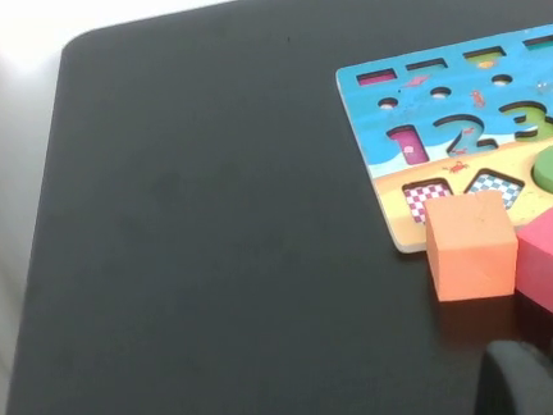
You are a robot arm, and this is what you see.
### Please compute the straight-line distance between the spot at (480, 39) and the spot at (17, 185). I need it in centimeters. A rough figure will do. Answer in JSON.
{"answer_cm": 41}

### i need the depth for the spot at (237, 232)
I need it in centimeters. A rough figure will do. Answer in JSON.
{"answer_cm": 37}

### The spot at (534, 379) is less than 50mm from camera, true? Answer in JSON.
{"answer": false}

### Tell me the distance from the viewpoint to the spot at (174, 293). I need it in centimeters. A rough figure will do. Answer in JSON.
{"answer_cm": 34}

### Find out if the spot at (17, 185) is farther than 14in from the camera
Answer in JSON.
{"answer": true}

